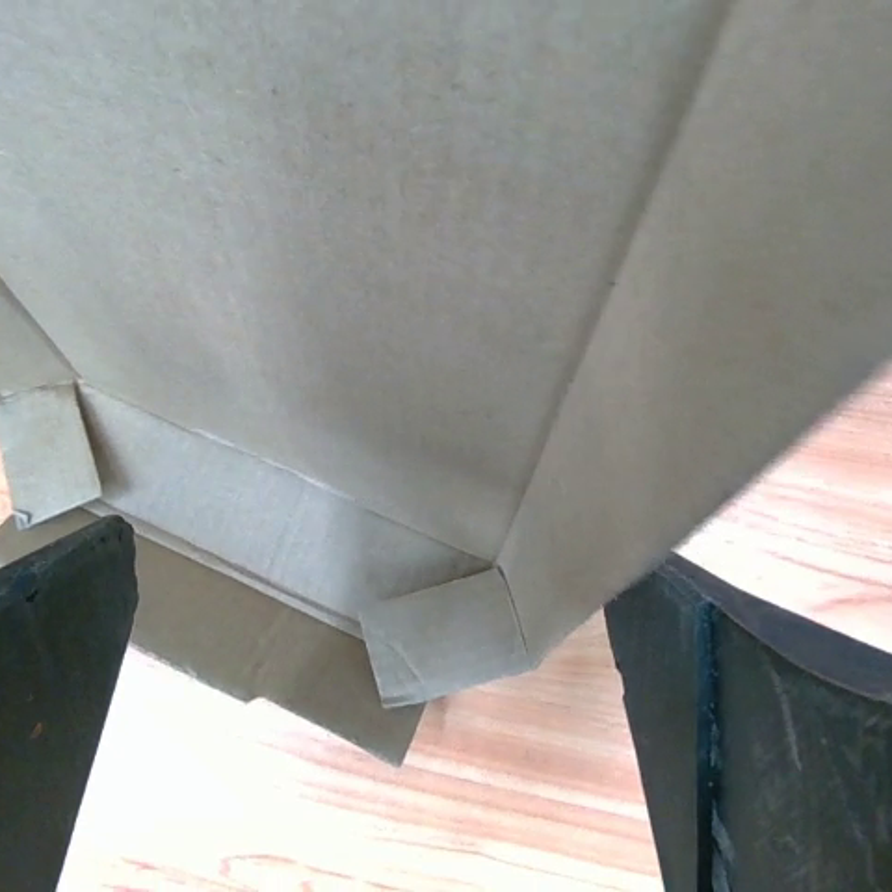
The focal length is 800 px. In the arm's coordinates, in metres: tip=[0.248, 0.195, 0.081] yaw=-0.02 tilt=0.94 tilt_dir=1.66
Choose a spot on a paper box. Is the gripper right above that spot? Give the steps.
Paper box: at (393, 287)
Going straight down, the gripper lands at: (407, 525)
Gap right in the image ≈ 0.012 m
Gap up in the image ≈ 0.035 m
Image right, in the arm's axes = (cos(yaw), sin(yaw)) = (cos(-0.02), sin(-0.02)) = (1.000, -0.020)
Image up, in the arm's axes = (-sin(yaw), cos(yaw)) = (0.020, 1.000)
Move = gap right × image right + gap up × image up = 0.012 × (1.000, -0.020) + 0.035 × (0.020, 1.000) = (0.013, 0.035) m
New position = tip + move = (0.248, 0.195) + (0.013, 0.035) = (0.261, 0.230) m
Length of the move = √(0.013² + 0.035²) = 0.037 m
Lined up (within 0.02 m)? 0.037 ≥ 0.02, so no
